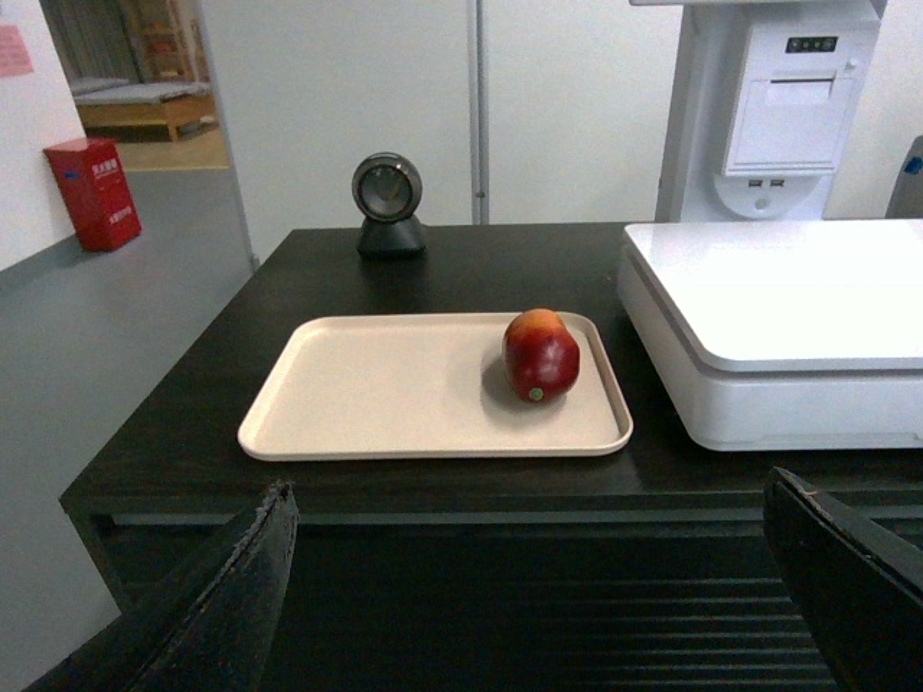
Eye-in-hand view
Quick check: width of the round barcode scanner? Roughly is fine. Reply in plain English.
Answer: Looks like 8 cm.
